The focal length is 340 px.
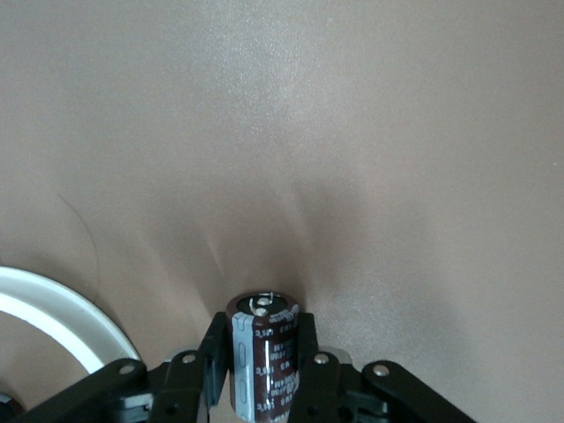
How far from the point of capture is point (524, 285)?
16.1 centimetres

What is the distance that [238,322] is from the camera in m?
0.14

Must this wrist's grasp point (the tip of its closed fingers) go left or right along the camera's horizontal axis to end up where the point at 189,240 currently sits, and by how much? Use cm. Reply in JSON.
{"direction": "left", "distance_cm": 3.5}

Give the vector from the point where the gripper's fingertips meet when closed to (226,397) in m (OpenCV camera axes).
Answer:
(-0.020, 0.031, 0.010)

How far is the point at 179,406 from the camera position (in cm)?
8.7

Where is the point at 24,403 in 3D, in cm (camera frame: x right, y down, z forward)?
(-13.6, 9.8, 17.7)

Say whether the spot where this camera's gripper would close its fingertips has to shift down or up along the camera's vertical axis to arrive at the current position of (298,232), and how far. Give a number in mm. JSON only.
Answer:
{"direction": "up", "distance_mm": 54}

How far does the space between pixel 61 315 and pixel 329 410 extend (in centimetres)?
12.7

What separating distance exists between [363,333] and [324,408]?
0.09m

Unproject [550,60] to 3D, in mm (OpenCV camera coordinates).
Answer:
(114, -67, 146)

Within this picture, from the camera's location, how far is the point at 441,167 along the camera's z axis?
0.15m

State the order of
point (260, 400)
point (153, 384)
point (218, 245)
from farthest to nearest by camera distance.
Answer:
point (218, 245)
point (260, 400)
point (153, 384)

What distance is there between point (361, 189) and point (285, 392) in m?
0.09

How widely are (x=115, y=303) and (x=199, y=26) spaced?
0.14m

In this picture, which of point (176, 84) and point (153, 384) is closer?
point (153, 384)

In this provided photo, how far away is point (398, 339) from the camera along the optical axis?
16.6 cm

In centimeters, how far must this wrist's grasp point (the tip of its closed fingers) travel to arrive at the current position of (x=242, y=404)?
3.0

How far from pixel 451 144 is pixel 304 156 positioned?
0.217 feet

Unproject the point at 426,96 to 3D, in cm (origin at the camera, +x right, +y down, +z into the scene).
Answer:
(6.3, -5.2, 15.0)

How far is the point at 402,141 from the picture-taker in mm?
153

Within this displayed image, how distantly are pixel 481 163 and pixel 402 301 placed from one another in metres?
0.07

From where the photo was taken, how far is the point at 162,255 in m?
0.16

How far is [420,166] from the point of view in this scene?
0.506 feet

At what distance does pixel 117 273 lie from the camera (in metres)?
0.17

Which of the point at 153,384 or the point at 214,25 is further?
the point at 214,25

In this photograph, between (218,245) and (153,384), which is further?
(218,245)

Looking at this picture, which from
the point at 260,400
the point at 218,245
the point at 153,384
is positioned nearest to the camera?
the point at 153,384
